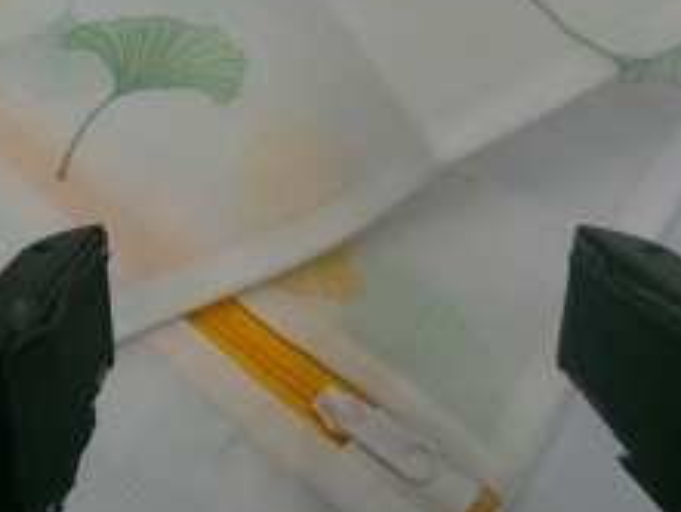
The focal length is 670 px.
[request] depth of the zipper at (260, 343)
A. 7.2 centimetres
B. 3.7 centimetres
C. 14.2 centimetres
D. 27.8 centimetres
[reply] C.
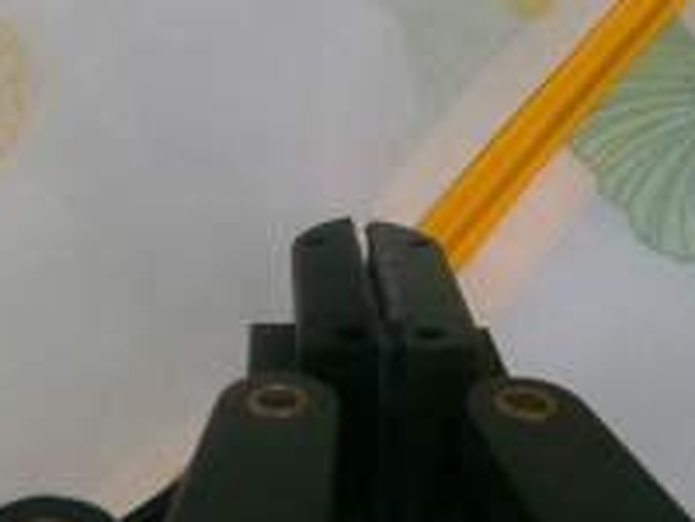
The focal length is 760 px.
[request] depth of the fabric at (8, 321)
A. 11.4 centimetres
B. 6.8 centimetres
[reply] A.
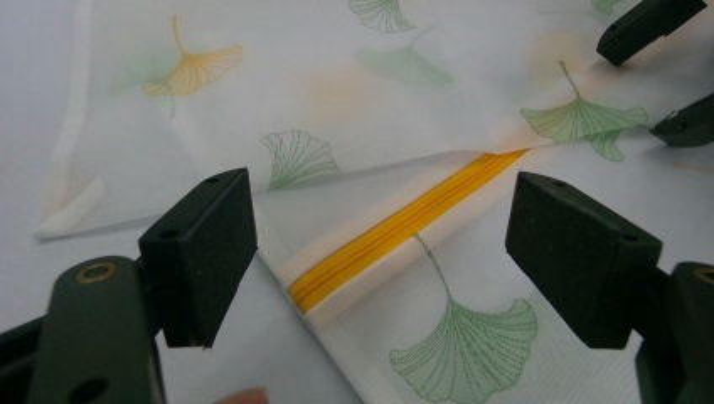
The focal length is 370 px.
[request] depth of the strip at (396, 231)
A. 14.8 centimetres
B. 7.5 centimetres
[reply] A.
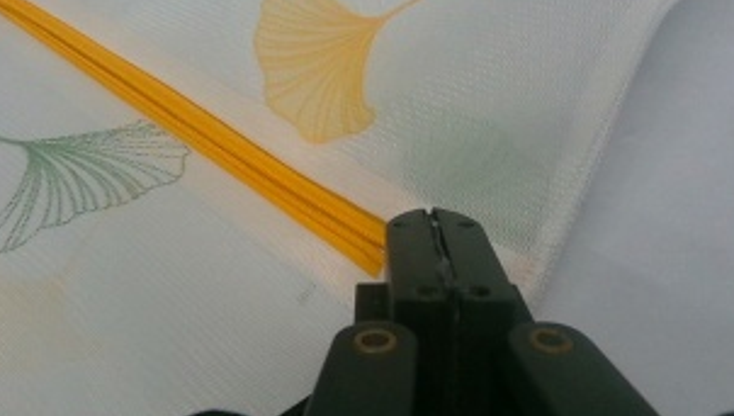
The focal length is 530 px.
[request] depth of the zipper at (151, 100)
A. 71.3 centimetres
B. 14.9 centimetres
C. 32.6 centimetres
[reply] B.
